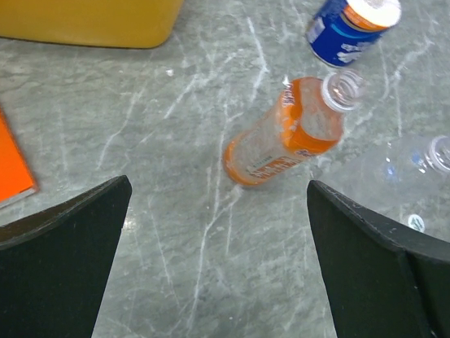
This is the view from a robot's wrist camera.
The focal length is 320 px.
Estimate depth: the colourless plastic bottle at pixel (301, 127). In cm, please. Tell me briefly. The range from the camera to the colourless plastic bottle at pixel (301, 127) is 25.1cm.
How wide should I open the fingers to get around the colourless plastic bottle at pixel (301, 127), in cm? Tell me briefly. The real-world width of the colourless plastic bottle at pixel (301, 127) is close to 5.9cm.
